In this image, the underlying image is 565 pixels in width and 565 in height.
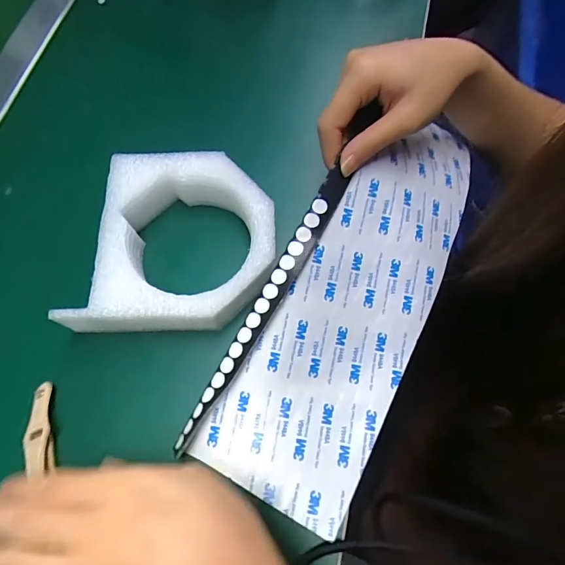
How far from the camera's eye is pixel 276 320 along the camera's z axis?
26.4 cm

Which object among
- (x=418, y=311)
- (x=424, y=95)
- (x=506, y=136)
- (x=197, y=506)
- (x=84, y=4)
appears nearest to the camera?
(x=197, y=506)

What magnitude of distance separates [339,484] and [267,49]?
473 mm

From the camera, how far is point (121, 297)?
0.25m

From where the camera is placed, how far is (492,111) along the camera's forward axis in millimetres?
308

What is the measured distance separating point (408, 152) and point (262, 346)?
177mm

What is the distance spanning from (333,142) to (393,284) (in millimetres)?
102

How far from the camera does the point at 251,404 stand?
25.9cm

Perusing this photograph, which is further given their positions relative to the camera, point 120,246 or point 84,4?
point 84,4

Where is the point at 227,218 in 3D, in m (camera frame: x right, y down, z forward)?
(-0.043, -0.050, 0.317)

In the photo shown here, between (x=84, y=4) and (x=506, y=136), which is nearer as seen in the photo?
(x=506, y=136)

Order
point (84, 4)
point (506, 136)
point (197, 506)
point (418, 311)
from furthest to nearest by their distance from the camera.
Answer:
point (84, 4) > point (506, 136) > point (418, 311) > point (197, 506)

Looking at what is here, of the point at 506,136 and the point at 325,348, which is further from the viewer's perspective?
the point at 506,136

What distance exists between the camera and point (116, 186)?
0.28 metres

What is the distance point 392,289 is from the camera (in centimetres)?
27.7

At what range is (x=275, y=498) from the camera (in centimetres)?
24.2

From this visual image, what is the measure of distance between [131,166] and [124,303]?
10.2cm

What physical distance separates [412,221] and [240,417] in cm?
17.5

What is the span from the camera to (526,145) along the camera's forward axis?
13.58 inches

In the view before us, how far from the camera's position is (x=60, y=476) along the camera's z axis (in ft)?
0.63

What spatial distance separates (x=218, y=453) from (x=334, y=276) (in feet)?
0.44

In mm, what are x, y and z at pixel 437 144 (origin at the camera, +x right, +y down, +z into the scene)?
(125, -112, 330)

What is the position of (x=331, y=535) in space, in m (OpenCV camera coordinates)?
(0.028, 0.143, 0.230)
